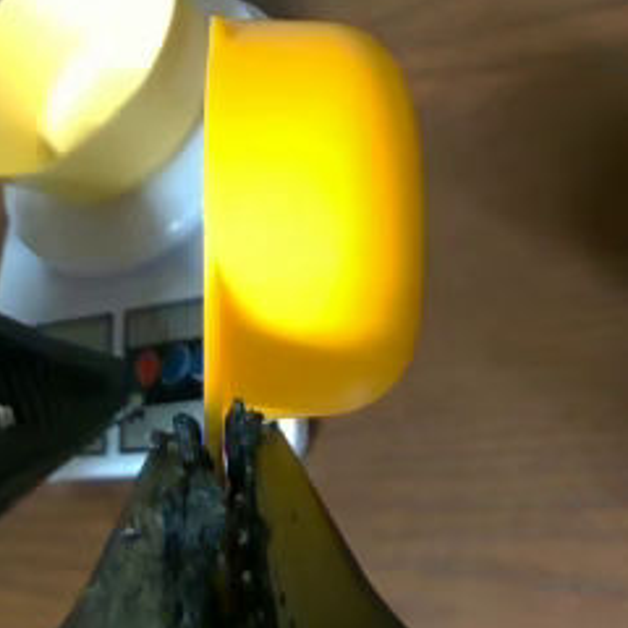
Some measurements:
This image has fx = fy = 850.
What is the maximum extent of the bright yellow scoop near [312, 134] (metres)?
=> roughly 0.056 metres
